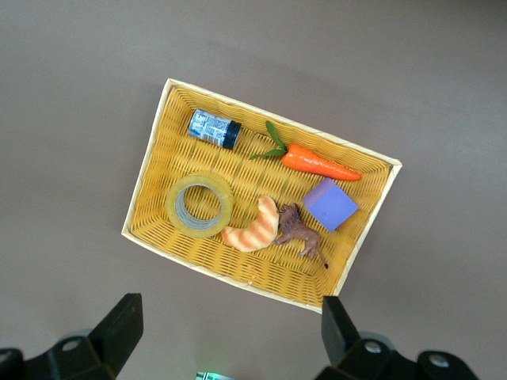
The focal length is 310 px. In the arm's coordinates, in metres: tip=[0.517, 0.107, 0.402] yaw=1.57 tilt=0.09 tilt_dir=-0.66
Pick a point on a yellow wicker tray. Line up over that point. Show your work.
Yellow wicker tray: pixel (273, 272)
Where the gripper would land: (258, 184)
Offset right in the picture: about 0.026 m
Offset up in the picture: about -0.163 m
Picture right, in the arm's axes = (cos(yaw), sin(yaw)) = (cos(1.57), sin(1.57)) = (0.001, 1.000)
Picture up, in the arm's axes = (-sin(yaw), cos(yaw)) = (-1.000, 0.001)
Move = offset right * picture right + offset up * picture up = 0.026 * (0.001, 1.000) + (-0.163) * (-1.000, 0.001) = (0.163, 0.026) m
Goal = tip + move = (0.517, 0.107) + (0.163, 0.026) = (0.680, 0.133) m
Distance to move = sqrt(0.163^2 + 0.026^2) = 0.165 m
Lined up before moving (within 0.02 m)? 0.165 >= 0.02, so no
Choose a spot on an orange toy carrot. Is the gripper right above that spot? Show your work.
Orange toy carrot: pixel (299, 158)
Where the gripper would land: (258, 184)
Offset right in the picture: about 0.069 m
Offset up in the picture: about 0.048 m
Picture right, in the arm's axes = (cos(yaw), sin(yaw)) = (cos(1.57), sin(1.57)) = (0.001, 1.000)
Picture up, in the arm's axes = (-sin(yaw), cos(yaw)) = (-1.000, 0.001)
Move = offset right * picture right + offset up * picture up = 0.069 * (0.001, 1.000) + 0.048 * (-1.000, 0.001) = (-0.048, 0.069) m
Goal = tip + move = (0.517, 0.107) + (-0.048, 0.069) = (0.469, 0.176) m
Distance to move = sqrt((-0.048)^2 + 0.069^2) = 0.084 m
Lined up (within 0.02 m)? 0.084 >= 0.02, so no
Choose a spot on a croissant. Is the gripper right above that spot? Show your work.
Croissant: pixel (249, 239)
Where the gripper would land: (258, 184)
Offset right in the picture: about -0.017 m
Offset up in the picture: about -0.094 m
Picture right, in the arm's axes = (cos(yaw), sin(yaw)) = (cos(1.57), sin(1.57)) = (0.001, 1.000)
Picture up, in the arm's axes = (-sin(yaw), cos(yaw)) = (-1.000, 0.001)
Move = offset right * picture right + offset up * picture up = -0.017 * (0.001, 1.000) + (-0.094) * (-1.000, 0.001) = (0.094, -0.017) m
Goal = tip + move = (0.517, 0.107) + (0.094, -0.017) = (0.611, 0.090) m
Distance to move = sqrt(0.094^2 + (-0.017)^2) = 0.096 m
Lined up (within 0.02 m)? 0.096 >= 0.02, so no
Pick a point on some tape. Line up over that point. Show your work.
Tape: pixel (194, 227)
Where the gripper would land: (258, 184)
Offset right in the picture: about -0.111 m
Offset up in the picture: about -0.069 m
Picture right, in the arm's axes = (cos(yaw), sin(yaw)) = (cos(1.57), sin(1.57)) = (0.001, 1.000)
Picture up, in the arm's axes = (-sin(yaw), cos(yaw)) = (-1.000, 0.001)
Move = offset right * picture right + offset up * picture up = -0.111 * (0.001, 1.000) + (-0.069) * (-1.000, 0.001) = (0.069, -0.111) m
Goal = tip + move = (0.517, 0.107) + (0.069, -0.111) = (0.586, -0.004) m
Distance to move = sqrt(0.069^2 + (-0.111)^2) = 0.131 m
Lined up before moving (within 0.02 m)? 0.131 >= 0.02, so no
